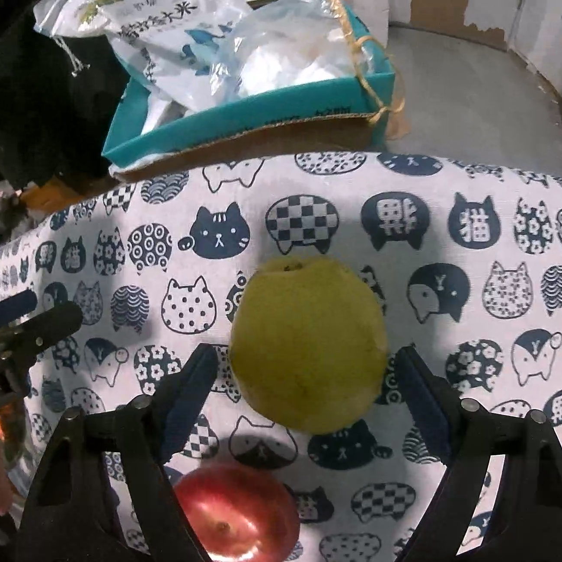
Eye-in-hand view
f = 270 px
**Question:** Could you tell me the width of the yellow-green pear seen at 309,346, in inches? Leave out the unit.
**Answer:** 2.6

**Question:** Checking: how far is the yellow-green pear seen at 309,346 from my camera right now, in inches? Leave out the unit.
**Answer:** 3.5

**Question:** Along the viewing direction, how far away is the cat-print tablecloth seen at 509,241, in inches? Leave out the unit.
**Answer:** 5.1

